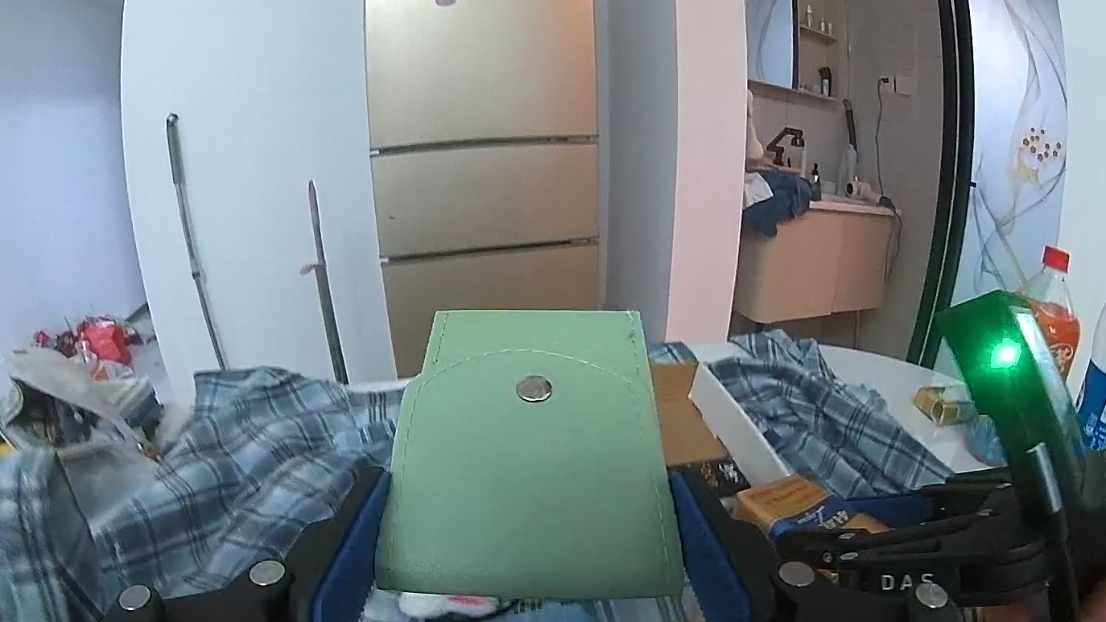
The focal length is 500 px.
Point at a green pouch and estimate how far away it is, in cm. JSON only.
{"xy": [527, 463], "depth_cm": 11.5}
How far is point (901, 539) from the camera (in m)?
0.140
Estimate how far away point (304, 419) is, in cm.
41.3
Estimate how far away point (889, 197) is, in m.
1.639
